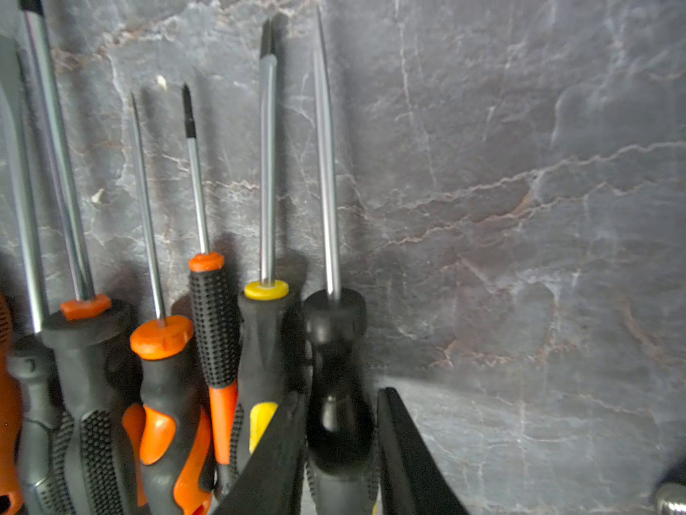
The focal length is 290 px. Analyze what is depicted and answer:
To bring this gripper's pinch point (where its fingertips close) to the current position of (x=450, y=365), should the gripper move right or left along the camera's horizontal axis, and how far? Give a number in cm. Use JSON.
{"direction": "right", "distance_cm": 3.5}

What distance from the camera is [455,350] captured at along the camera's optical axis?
0.102 m

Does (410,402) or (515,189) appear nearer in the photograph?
(515,189)

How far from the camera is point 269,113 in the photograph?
0.287ft

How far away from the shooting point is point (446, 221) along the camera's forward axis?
0.091 meters

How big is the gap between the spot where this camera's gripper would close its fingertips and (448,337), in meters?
0.041

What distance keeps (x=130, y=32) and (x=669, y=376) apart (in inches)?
7.91

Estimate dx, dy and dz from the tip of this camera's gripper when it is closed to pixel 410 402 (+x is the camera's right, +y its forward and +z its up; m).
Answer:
(0.022, 0.015, -0.002)

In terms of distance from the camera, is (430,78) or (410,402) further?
(410,402)

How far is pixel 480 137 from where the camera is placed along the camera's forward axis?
8.4 centimetres

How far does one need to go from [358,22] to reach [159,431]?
142 millimetres

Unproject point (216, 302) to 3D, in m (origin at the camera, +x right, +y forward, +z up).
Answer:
(-0.043, 0.098, -0.014)

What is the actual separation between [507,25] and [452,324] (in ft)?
0.271

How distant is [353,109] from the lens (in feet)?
0.283

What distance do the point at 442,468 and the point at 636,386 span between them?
7.1cm

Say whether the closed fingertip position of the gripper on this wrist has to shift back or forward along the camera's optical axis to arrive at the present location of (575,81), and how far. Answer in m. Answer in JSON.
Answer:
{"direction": "back", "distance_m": 0.019}

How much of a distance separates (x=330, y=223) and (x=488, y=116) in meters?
0.054

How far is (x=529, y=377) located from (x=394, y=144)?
0.087 meters

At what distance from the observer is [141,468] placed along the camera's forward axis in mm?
106

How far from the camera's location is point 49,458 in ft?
0.373

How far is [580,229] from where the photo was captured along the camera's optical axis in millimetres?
87

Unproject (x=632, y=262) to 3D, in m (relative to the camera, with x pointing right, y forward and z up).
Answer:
(0.086, 0.088, -0.001)

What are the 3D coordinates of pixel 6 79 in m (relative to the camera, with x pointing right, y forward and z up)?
(-0.118, 0.097, 0.058)

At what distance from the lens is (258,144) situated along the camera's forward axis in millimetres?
93

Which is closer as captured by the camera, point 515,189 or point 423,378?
point 515,189
